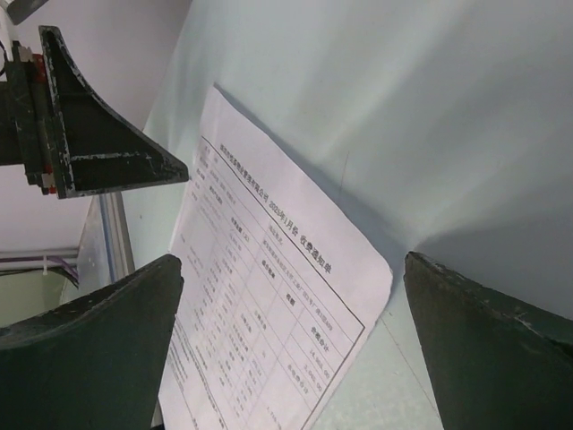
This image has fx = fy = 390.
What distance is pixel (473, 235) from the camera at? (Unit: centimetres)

13.0

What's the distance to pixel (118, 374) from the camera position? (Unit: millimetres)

96

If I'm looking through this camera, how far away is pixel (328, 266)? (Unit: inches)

7.4

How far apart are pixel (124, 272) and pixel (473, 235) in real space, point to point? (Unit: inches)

17.2

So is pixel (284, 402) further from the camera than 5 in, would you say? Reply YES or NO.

YES.

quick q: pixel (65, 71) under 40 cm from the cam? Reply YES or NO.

YES.

